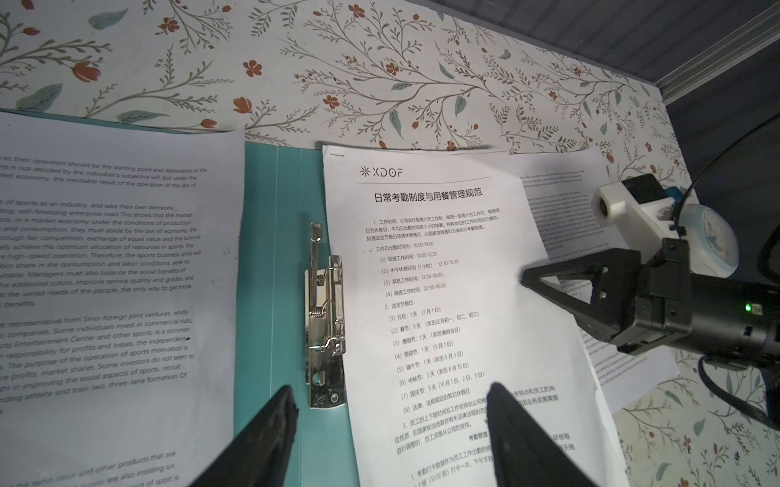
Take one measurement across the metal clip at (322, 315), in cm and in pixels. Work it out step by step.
Real size ≈ 2.8 cm
Edges: (306, 315), (343, 315)
Size in the image = 343 - 306 = 37 px
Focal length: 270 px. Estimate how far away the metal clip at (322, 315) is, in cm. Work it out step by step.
Distance from the camera = focal length × real size / size in the image = 270 × 2.8 / 37 = 20.4 cm
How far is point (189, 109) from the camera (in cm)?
22.6
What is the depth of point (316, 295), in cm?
21.5
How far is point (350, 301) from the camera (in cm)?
23.0
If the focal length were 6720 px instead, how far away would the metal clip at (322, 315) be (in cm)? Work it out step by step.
Distance from the camera = focal length × real size / size in the image = 6720 × 2.8 / 37 = 508.5 cm
